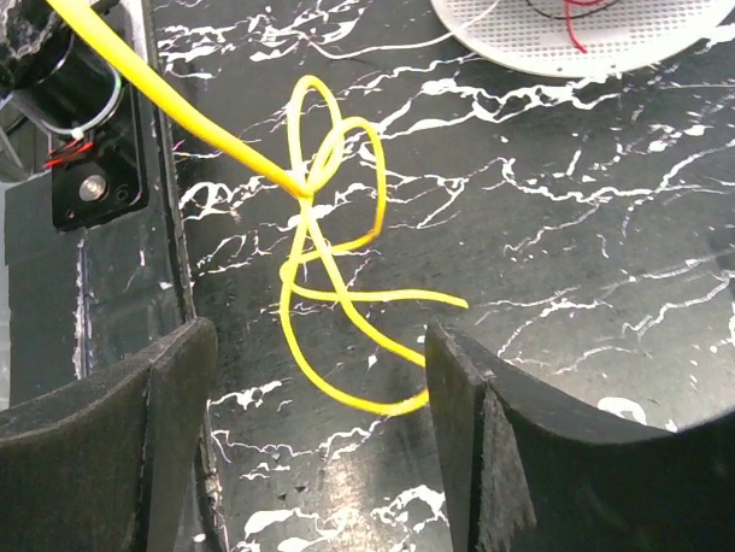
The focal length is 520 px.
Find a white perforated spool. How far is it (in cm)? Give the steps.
Position in the image: (671, 12)
Edge pixels: (446, 25), (716, 25)
Span in pixels = 716 - 446 = 270 px
True span ~ 15.6 cm
Depth = focal length * true span / span in pixels = 520 * 15.6 / 270 = 30.0 cm
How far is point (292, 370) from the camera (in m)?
0.29
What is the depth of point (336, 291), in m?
0.30
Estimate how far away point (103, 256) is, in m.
0.35
